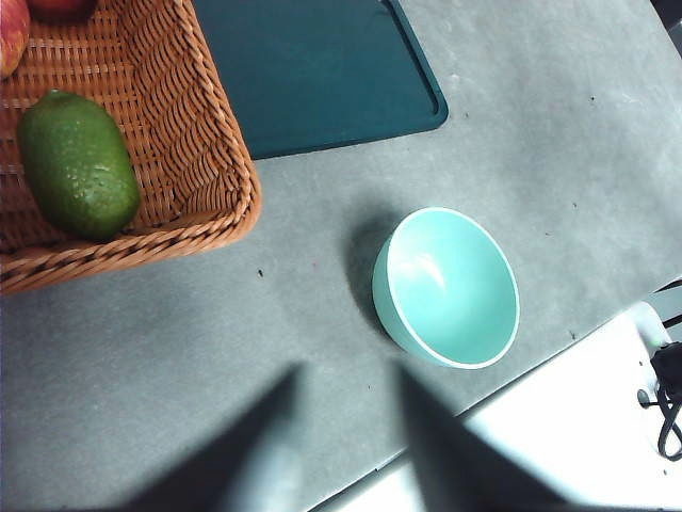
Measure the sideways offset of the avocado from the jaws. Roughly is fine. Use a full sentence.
The arm's lateral step to align the jaws with the avocado is 5 in left.
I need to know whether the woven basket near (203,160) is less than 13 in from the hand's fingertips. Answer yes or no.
Yes.
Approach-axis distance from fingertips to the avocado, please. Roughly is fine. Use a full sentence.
Along the gripper's pointing direction, the avocado lies ahead of the fingertips by 6 in.
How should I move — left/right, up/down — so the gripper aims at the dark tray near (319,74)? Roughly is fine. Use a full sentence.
In its own frame, the gripper should go toward the dark tray by 1 in left and 3 in up.
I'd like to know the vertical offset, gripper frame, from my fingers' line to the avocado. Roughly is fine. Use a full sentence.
In the wrist camera image, the vertical offset of the avocado from the gripper's pointing line is 1 in up.
